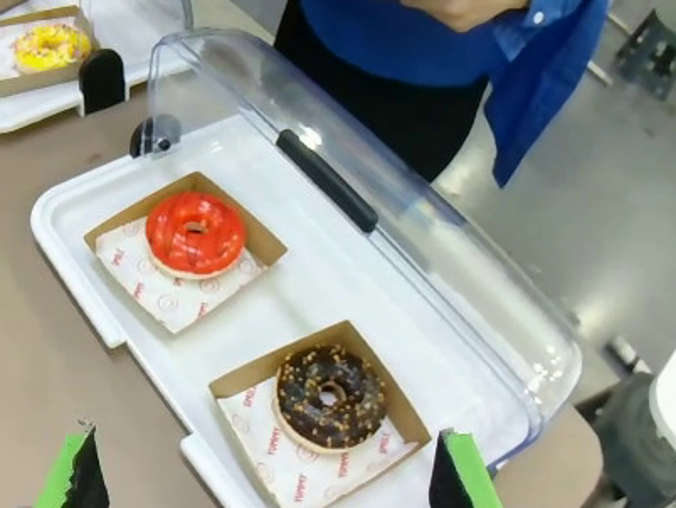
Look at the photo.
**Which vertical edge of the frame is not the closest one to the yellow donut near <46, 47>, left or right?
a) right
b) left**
a

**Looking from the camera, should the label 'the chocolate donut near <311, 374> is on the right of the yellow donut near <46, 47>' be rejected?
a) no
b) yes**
a

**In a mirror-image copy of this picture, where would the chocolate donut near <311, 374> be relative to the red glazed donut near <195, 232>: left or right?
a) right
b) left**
b

